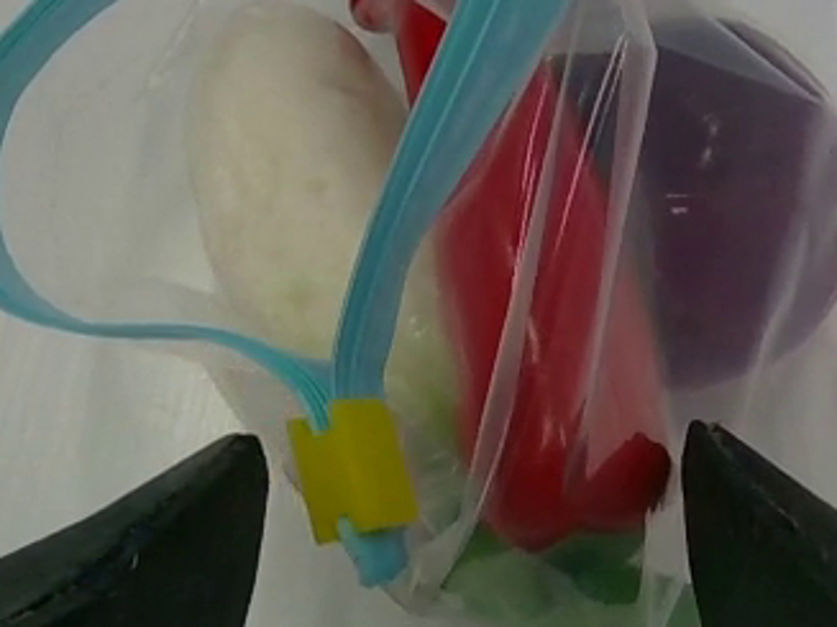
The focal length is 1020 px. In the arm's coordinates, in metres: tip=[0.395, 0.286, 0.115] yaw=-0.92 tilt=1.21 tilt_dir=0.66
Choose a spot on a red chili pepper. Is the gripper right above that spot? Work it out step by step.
Red chili pepper: pixel (584, 464)
Going straight down, the gripper lands at: (471, 455)
Error right in the image ≈ 0.017 m
Error up in the image ≈ -0.001 m
Image right, in the arm's axes = (cos(yaw), sin(yaw)) = (cos(-0.92), sin(-0.92)) = (0.606, -0.796)
Image up, in the arm's axes = (-sin(yaw), cos(yaw)) = (0.796, 0.606)
Move = error right × image right + error up × image up = 0.017 × (0.606, -0.796) + (-0.001) × (0.796, 0.606) = (0.010, -0.014) m
New position = tip + move = (0.395, 0.286) + (0.010, -0.014) = (0.405, 0.272) m
Length of the move = √(0.010² + (-0.014)²) = 0.017 m
Lined up (within 0.02 m)? 0.017 < 0.02, so yes
